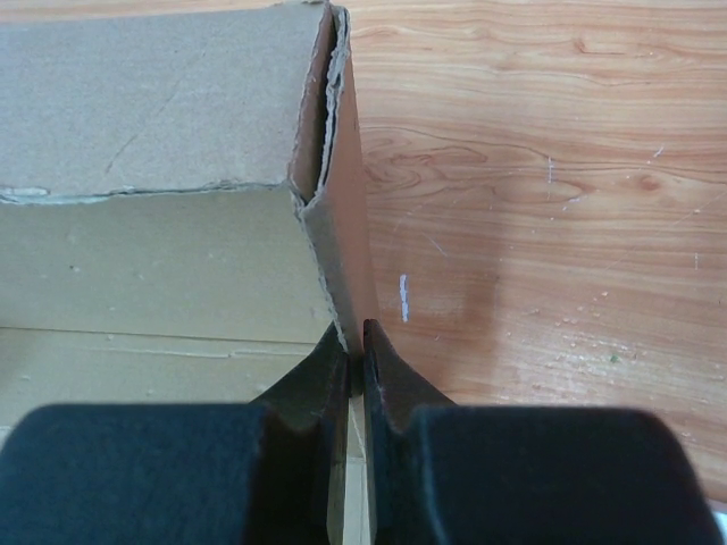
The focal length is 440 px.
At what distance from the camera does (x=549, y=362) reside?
222mm

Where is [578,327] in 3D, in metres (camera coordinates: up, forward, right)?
(-0.029, 0.220, 0.109)

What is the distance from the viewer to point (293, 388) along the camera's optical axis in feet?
0.289

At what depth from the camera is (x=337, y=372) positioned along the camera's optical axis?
0.099 meters

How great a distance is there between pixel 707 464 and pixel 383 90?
0.252 metres

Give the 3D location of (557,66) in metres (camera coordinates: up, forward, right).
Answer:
(0.111, 0.239, 0.107)

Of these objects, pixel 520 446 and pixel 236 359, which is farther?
pixel 236 359

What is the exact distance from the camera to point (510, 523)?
0.095 ft

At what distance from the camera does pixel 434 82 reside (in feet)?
0.844

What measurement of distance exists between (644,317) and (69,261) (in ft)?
0.883

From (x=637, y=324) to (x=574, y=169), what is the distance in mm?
84

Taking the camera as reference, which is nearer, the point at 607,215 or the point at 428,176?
the point at 607,215

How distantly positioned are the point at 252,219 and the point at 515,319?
0.475ft

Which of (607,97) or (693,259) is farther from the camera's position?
(607,97)

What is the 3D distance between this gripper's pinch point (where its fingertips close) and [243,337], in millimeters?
107

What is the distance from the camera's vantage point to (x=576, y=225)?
0.741ft

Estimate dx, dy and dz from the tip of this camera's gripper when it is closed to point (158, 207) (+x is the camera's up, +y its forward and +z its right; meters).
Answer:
(0.043, 0.014, -0.068)

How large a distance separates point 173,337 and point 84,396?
0.067 meters

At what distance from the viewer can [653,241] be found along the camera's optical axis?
21.5 cm

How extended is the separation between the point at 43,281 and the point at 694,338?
1.016 feet

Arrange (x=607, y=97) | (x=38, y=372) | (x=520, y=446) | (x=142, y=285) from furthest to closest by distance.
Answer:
(x=38, y=372)
(x=607, y=97)
(x=142, y=285)
(x=520, y=446)

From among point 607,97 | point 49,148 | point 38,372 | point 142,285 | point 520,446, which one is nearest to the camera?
point 520,446

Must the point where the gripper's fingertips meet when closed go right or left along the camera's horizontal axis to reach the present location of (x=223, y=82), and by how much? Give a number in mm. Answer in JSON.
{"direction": "left", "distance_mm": 22}

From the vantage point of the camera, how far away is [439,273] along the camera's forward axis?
0.243 meters

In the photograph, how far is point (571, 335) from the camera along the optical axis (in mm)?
220

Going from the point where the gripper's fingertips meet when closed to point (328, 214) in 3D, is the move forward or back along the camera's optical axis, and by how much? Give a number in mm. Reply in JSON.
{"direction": "back", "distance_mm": 72}

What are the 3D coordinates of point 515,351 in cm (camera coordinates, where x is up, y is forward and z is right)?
(-4.2, 22.7, 8.0)
